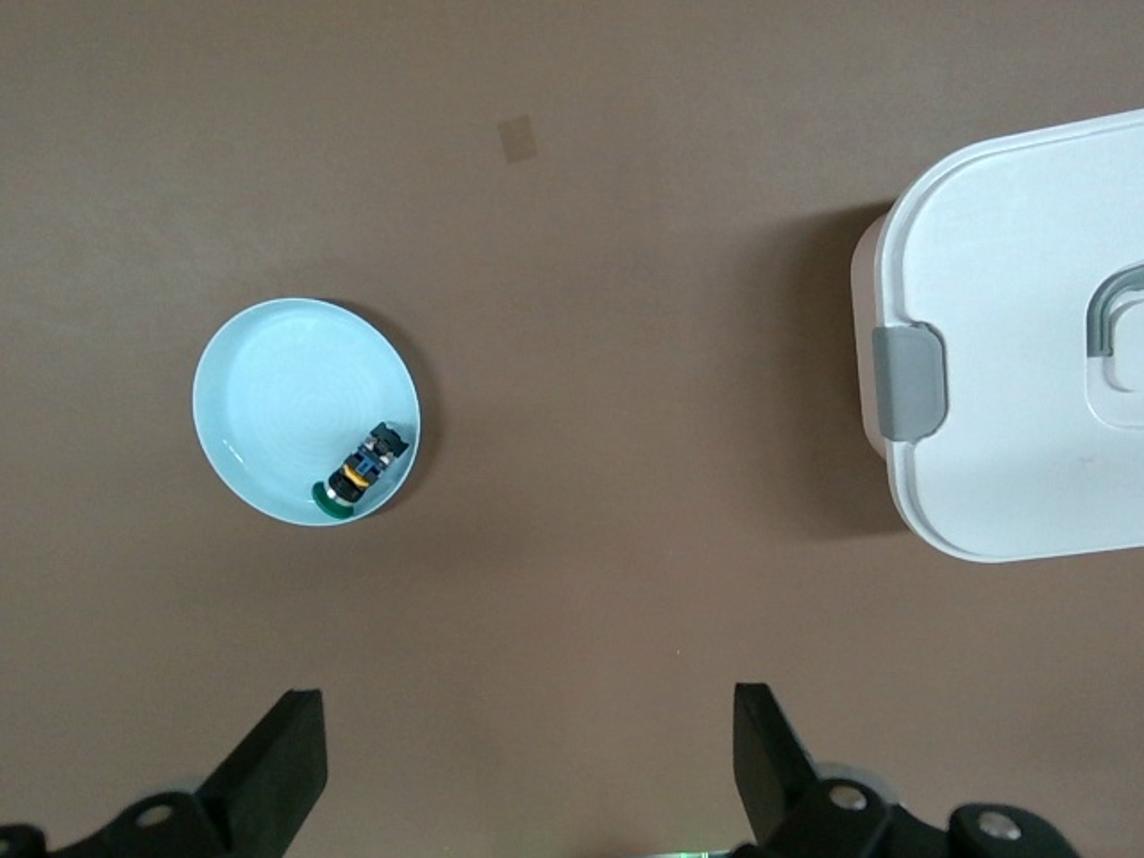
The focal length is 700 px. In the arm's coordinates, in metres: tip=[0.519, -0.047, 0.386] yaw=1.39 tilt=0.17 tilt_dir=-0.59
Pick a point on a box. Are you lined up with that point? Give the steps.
Box: pixel (1026, 338)
Where the gripper would land: (598, 391)
Gap right in the image ≈ 0.240 m
Gap up in the image ≈ 0.056 m
Image right, in the arm's axes = (cos(yaw), sin(yaw)) = (cos(1.39), sin(1.39)) = (0.180, 0.984)
Image up, in the arm's axes = (-sin(yaw), cos(yaw)) = (-0.984, 0.180)
Move = gap right × image right + gap up × image up = 0.240 × (0.180, 0.984) + 0.056 × (-0.984, 0.180) = (-0.012, 0.246) m
Goal = tip + move = (0.519, -0.047) + (-0.012, 0.246) = (0.507, 0.199) m
Length of the move = √((-0.012)² + 0.246²) = 0.246 m
Lined up (within 0.02 m)? 0.246 ≥ 0.02, so no
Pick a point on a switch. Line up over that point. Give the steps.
Switch: pixel (363, 469)
Where the gripper would land: (598, 391)
Gap right in the image ≈ -0.181 m
Gap up in the image ≈ -0.051 m
Image right, in the arm's axes = (cos(yaw), sin(yaw)) = (cos(1.39), sin(1.39)) = (0.180, 0.984)
Image up, in the arm's axes = (-sin(yaw), cos(yaw)) = (-0.984, 0.180)
Move = gap right × image right + gap up × image up = -0.181 × (0.180, 0.984) + (-0.051) × (-0.984, 0.180) = (0.018, -0.187) m
Goal = tip + move = (0.519, -0.047) + (0.018, -0.187) = (0.537, -0.234) m
Length of the move = √(0.018² + (-0.187)²) = 0.188 m
Lined up already (within 0.02 m)? 0.188 ≥ 0.02, so no
